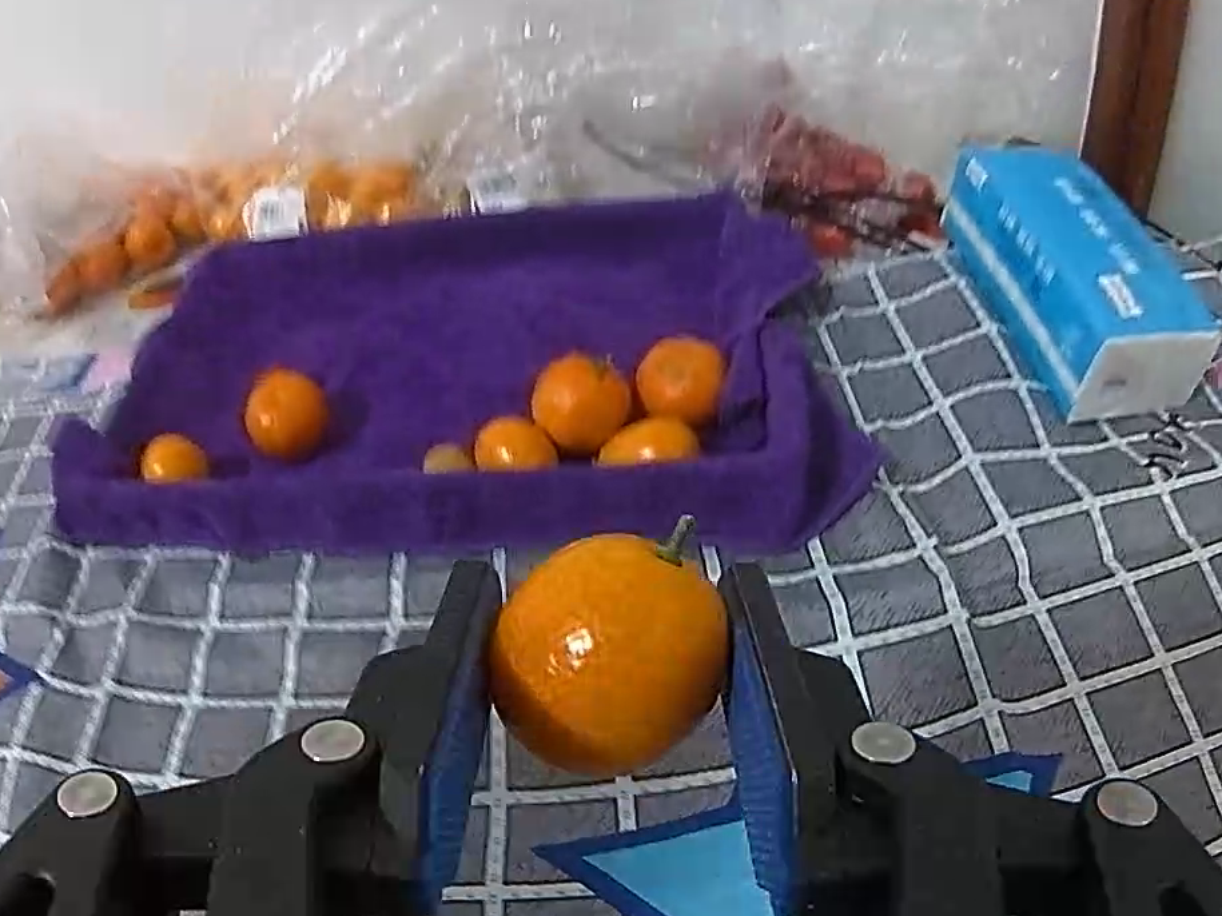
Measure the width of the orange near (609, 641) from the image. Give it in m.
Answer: 0.030
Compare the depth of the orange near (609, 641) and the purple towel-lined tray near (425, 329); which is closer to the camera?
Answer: orange
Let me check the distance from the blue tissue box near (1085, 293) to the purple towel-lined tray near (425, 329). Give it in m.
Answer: 0.339
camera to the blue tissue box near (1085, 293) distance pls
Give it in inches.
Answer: 12.9
